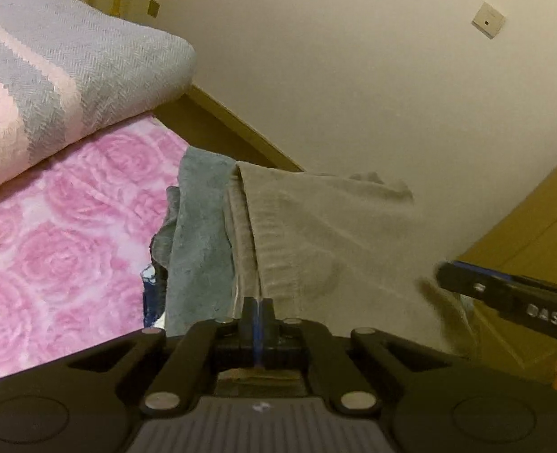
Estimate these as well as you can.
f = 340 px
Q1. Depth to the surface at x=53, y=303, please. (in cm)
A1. 32.9

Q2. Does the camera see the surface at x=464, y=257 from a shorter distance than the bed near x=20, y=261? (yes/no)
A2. no

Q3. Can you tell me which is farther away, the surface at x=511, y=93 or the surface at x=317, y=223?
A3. surface at x=511, y=93

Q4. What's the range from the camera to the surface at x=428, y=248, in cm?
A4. 26.9

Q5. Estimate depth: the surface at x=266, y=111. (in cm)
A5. 127.9

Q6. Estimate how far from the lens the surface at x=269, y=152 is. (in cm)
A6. 132.3

